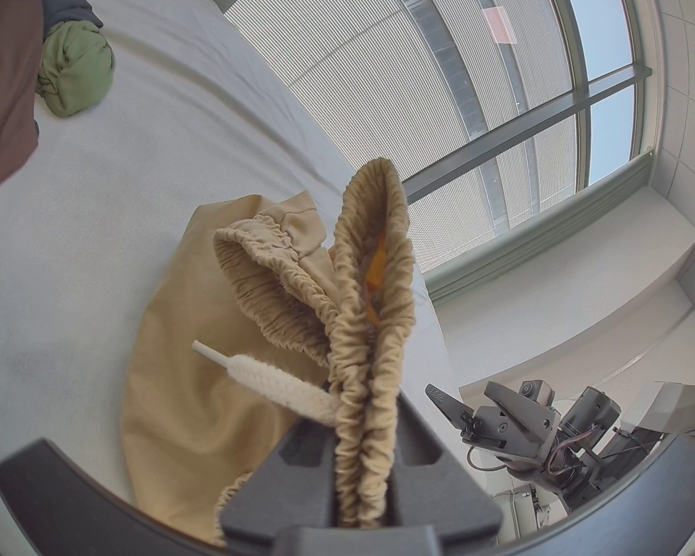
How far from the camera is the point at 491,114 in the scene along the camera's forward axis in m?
1.022

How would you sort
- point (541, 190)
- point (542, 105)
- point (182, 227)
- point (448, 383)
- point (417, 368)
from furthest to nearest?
point (541, 190), point (542, 105), point (448, 383), point (417, 368), point (182, 227)

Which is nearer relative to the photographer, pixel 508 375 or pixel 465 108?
pixel 465 108

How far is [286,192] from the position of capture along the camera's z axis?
398 mm

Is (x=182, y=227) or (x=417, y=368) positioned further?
(x=417, y=368)

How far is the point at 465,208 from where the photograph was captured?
1.445 m

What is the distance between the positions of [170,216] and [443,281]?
186.4 cm

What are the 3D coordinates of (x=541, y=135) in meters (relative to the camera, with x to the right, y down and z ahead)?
(1.269, -0.908, 1.038)

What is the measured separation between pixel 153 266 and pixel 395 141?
131.3 cm

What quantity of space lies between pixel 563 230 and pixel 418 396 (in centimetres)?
200.9

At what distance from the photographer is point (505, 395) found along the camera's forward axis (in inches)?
5.65

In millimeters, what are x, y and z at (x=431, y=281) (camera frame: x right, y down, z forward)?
(669, 32, 1772)

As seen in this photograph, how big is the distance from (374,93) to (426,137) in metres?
0.398

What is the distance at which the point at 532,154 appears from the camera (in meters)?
1.143

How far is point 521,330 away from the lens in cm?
150.4

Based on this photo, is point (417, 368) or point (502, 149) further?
point (502, 149)

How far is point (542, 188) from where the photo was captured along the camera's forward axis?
1.360m

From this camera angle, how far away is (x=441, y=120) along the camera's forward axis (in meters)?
1.056

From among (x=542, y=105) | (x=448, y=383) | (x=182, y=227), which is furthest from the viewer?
(x=542, y=105)

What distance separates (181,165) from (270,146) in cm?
24.0

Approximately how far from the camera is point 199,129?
254 mm

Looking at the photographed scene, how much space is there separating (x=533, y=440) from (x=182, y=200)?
39.5 centimetres

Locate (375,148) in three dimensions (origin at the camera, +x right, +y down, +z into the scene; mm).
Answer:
(153, -729, 1169)
